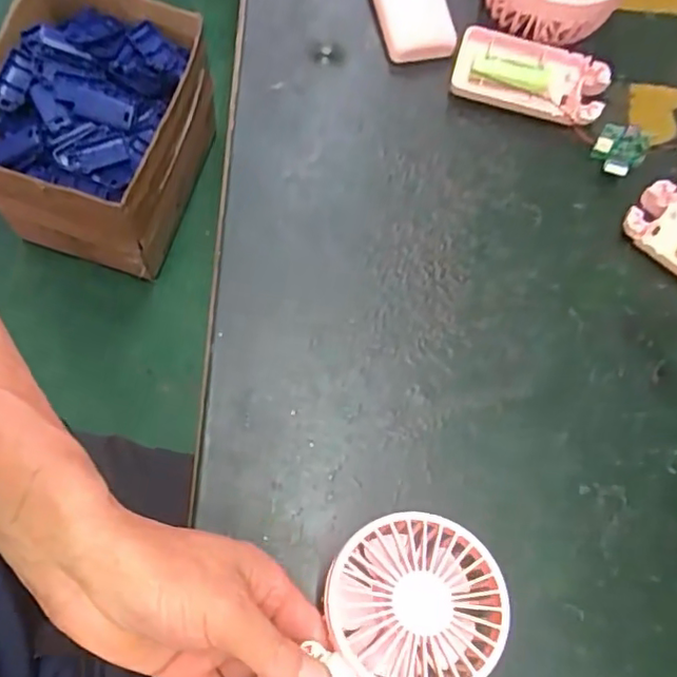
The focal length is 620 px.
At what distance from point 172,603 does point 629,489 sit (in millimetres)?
269

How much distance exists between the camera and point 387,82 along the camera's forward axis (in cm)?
45.2

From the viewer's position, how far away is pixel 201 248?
115.6 cm

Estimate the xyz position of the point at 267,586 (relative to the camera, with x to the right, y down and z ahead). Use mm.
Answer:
(-34, 119, 280)

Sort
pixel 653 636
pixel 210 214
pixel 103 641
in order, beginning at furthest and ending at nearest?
pixel 210 214
pixel 653 636
pixel 103 641

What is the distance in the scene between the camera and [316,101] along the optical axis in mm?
428

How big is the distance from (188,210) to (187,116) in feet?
0.570

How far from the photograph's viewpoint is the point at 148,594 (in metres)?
0.237

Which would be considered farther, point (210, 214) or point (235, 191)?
point (210, 214)

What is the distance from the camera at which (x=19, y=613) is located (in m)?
0.319

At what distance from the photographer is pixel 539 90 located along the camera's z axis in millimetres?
447

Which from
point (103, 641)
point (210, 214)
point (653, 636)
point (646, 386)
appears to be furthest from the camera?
point (210, 214)

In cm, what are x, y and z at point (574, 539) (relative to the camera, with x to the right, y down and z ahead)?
(13.1, 11.5, 35.5)

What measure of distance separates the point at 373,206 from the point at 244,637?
27.3cm

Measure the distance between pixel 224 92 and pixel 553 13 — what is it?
0.943 metres

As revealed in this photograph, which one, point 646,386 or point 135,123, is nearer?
point 646,386

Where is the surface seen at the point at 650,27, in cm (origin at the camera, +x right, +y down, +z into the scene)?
(20.5, -20.3, 49.8)

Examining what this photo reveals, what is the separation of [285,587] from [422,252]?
0.723 feet

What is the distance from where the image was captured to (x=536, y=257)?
0.416 m

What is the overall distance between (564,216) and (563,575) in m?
0.221

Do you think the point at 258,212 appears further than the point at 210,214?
No

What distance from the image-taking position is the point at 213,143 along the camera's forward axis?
47.38 inches

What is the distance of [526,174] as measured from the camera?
1.428 ft
